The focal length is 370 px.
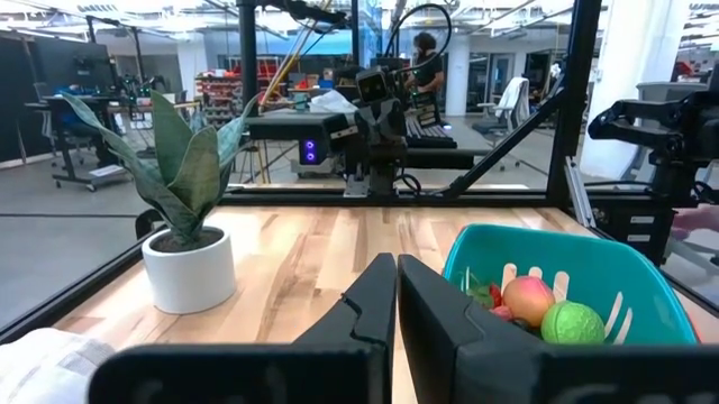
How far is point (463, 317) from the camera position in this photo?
6.7 cm

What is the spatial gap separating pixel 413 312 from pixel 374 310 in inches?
0.62

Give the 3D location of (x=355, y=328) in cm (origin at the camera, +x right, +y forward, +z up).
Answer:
(-0.1, 6.3, -2.1)

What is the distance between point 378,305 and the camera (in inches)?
2.82

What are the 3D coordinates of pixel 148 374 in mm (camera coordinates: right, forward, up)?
(-21, 36, -17)

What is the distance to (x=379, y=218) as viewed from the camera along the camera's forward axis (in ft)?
2.36

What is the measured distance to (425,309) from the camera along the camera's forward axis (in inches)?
2.91

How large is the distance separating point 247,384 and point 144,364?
0.41 inches

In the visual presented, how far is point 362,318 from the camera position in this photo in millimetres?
67

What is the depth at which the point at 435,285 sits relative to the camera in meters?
0.08

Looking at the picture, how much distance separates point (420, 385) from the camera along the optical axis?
0.259ft

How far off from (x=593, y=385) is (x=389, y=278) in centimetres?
5.3

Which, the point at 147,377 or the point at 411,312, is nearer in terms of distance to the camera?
the point at 147,377

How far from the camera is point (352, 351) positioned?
3.5 cm

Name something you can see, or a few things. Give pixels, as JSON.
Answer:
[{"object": "tupperware", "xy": [629, 253]}]

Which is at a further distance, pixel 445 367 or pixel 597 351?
pixel 445 367
